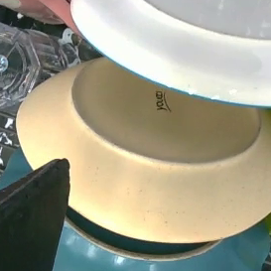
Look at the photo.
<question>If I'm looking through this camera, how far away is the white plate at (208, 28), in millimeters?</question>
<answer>approx. 220 mm</answer>
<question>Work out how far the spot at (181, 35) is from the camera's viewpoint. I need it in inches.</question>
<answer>approx. 8.6 in</answer>
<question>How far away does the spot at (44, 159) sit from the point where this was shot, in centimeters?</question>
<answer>approx. 23.6 cm</answer>
